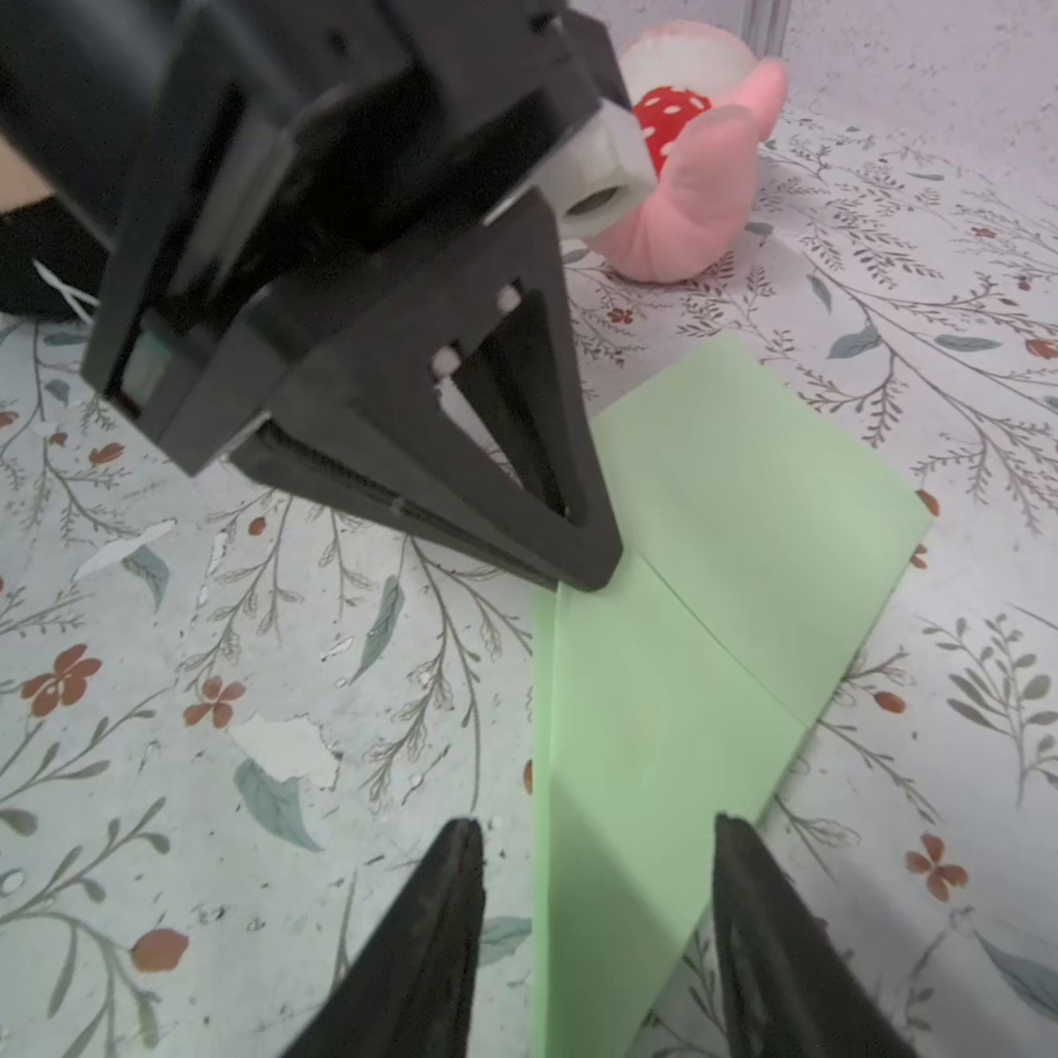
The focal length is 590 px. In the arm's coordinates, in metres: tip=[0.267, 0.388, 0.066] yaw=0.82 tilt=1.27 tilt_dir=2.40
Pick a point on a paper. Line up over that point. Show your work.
Paper: pixel (689, 666)
Spot straight below the gripper: (596, 932)
Offset right in the picture ≈ 0.026 m
Offset up in the picture ≈ 0.059 m
Picture right, in the arm's axes = (cos(yaw), sin(yaw)) = (cos(0.82), sin(0.82)) = (0.682, 0.731)
Picture up, in the arm's axes = (-sin(yaw), cos(yaw)) = (-0.731, 0.682)
Move = offset right × picture right + offset up × picture up = 0.026 × (0.682, 0.731) + 0.059 × (-0.731, 0.682) = (-0.025, 0.059) m
New position = tip + move = (0.267, 0.388) + (-0.025, 0.059) = (0.242, 0.447) m
Length of the move = √((-0.025)² + 0.059²) = 0.064 m
Lined up to begin with (within 0.02 m)? 0.064 ≥ 0.02, so no
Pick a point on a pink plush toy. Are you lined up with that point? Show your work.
Pink plush toy: pixel (718, 130)
Spot straight below the gripper: (596, 932)
Offset right in the picture ≈ 0.054 m
Offset up in the picture ≈ 0.258 m
Picture right, in the arm's axes = (cos(yaw), sin(yaw)) = (cos(0.82), sin(0.82)) = (0.682, 0.731)
Picture up, in the arm's axes = (-sin(yaw), cos(yaw)) = (-0.731, 0.682)
Move = offset right × picture right + offset up × picture up = 0.054 × (0.682, 0.731) + 0.258 × (-0.731, 0.682) = (-0.152, 0.215) m
New position = tip + move = (0.267, 0.388) + (-0.152, 0.215) = (0.115, 0.603) m
Length of the move = √((-0.152)² + 0.215²) = 0.263 m
Lined up (within 0.02 m)? 0.263 ≥ 0.02, so no
